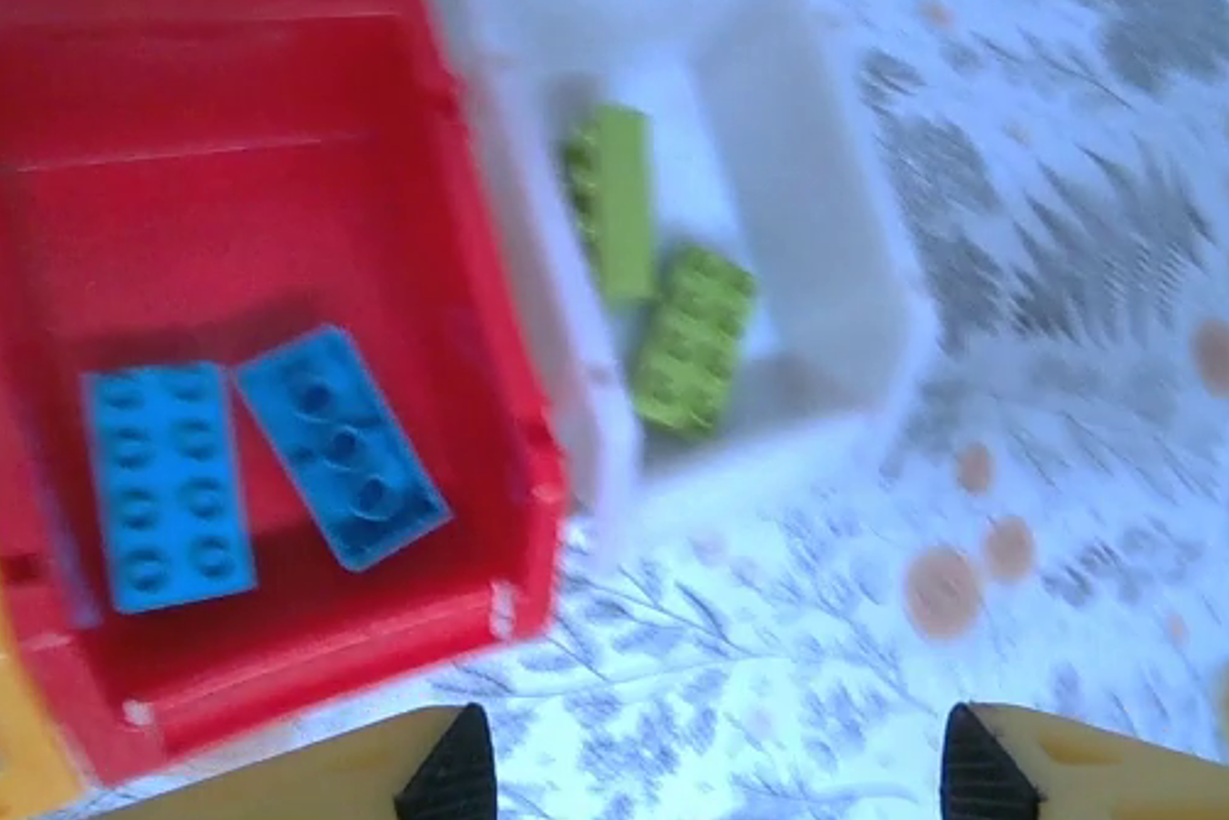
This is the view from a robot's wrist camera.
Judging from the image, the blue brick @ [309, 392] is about 6.6 cm long.
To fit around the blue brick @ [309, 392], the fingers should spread 3.2 cm.
